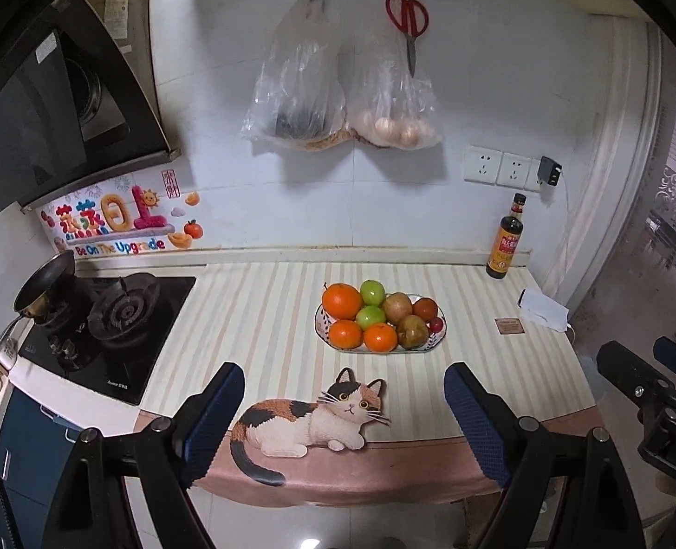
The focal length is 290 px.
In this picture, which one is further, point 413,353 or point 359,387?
point 413,353

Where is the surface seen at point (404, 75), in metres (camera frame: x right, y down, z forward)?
(0.114, -0.353, 0.403)

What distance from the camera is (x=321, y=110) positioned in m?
0.45

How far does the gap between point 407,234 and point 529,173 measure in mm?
378

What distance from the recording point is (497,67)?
421mm

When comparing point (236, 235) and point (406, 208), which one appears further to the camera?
point (236, 235)

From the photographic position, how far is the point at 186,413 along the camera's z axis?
0.253ft

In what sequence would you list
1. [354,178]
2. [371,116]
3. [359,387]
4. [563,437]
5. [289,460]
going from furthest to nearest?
[354,178]
[359,387]
[371,116]
[289,460]
[563,437]

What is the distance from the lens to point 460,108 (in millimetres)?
503

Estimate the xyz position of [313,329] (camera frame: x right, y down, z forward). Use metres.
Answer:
(-0.054, 0.119, 0.610)

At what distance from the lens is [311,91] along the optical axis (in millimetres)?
416

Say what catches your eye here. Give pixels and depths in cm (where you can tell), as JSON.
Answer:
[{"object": "dark red fruit", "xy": [425, 308], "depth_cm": 57.3}, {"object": "patterned oval plate", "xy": [438, 338], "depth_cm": 55.3}, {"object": "small card", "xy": [510, 327], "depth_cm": 58.7}, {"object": "gas hob", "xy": [123, 314], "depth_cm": 60.8}, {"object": "white pack", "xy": [543, 310], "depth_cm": 59.7}, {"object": "small pan", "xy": [46, 280]}]

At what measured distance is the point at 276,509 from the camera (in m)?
0.84

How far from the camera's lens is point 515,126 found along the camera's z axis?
0.51m

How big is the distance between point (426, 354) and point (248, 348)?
373mm

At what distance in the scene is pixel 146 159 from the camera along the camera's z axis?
49.0cm

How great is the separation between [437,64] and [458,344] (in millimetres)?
600

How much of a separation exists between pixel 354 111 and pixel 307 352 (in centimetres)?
48.7
